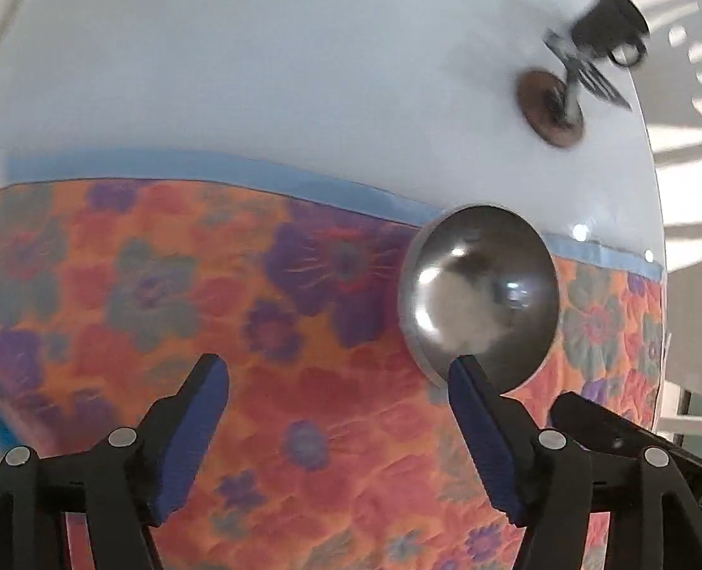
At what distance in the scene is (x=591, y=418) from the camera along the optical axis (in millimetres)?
117

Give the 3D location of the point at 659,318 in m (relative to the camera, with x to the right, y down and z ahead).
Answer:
(0.346, 0.044, 0.334)

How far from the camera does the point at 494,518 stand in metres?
0.268

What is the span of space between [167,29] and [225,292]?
219 mm

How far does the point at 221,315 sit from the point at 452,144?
213 millimetres

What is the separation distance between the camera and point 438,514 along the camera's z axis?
0.834 feet

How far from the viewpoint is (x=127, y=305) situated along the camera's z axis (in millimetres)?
212

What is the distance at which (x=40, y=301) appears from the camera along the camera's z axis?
19.4cm

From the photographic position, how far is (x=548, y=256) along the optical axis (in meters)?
0.235

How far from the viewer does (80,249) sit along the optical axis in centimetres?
20.5

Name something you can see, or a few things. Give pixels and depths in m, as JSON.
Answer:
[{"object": "floral cloth", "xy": [276, 344], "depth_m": 0.234}, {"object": "white table", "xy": [276, 27], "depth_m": 0.258}]

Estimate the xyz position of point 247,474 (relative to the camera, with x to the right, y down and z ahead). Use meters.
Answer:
(-0.064, 0.122, 0.222)

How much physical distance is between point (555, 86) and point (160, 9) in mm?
374

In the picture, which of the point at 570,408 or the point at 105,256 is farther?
the point at 105,256

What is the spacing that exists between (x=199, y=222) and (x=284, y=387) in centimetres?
11.5

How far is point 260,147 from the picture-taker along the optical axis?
0.811 ft

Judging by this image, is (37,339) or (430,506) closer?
(37,339)

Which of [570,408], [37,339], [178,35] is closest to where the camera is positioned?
[570,408]
